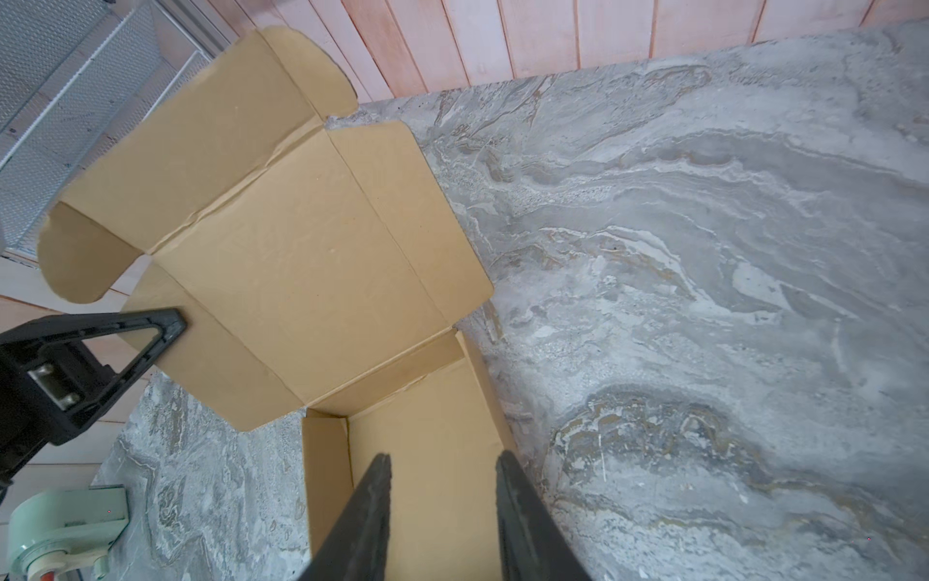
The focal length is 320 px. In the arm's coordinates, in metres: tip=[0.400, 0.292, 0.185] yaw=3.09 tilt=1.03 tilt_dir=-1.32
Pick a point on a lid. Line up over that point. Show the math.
Lid: at (301, 252)
Going straight down, the gripper lands at: (554, 475)
Offset right in the picture: about -0.111 m
Offset up in the picture: about 0.113 m
Picture right, in the arm's axes = (cos(yaw), sin(yaw)) = (cos(3.09), sin(3.09)) = (-0.999, 0.052)
Picture up, in the arm's axes = (-sin(yaw), cos(yaw)) = (-0.052, -0.999)
Move = offset right * picture right + offset up * picture up = -0.111 * (-0.999, 0.052) + 0.113 * (-0.052, -0.999) = (0.105, -0.119) m
Target = tip + move = (0.400, 0.292) + (0.105, -0.119) = (0.505, 0.173) m
Distance to move = sqrt(0.105^2 + (-0.119)^2) = 0.159 m
Lined up before the move (within 0.02 m)? 0.159 >= 0.02, so no
